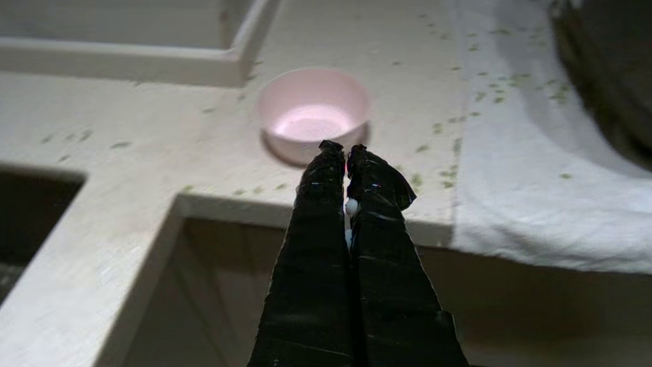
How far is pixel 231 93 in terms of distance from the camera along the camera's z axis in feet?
1.71

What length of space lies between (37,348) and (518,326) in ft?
1.86

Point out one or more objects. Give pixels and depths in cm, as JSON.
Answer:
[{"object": "bowl", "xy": [314, 112], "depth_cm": 49.2}]

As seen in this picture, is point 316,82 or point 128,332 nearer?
point 128,332

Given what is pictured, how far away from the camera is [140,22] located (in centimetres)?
49.2

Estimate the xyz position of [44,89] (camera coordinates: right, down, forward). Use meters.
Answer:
(-0.365, -0.122, 0.526)

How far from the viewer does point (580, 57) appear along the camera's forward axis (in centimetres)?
53.8

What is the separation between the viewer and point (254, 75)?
547 millimetres

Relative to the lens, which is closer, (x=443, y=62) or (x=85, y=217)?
(x=85, y=217)

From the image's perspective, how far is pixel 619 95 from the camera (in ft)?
1.41

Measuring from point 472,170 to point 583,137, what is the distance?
140mm

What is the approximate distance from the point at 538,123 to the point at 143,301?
0.45 m

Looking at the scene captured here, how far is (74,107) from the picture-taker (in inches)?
19.71

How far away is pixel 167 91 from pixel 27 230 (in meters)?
0.26

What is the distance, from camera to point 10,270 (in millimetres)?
579

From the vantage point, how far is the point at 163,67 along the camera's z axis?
1.703 feet

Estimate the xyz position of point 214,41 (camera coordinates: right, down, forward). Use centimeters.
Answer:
(-13.3, -17.0, 50.0)
